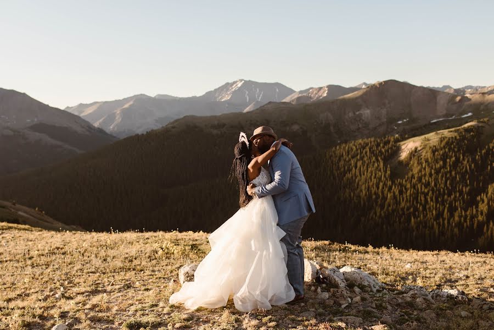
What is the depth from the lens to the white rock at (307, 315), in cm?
759.0
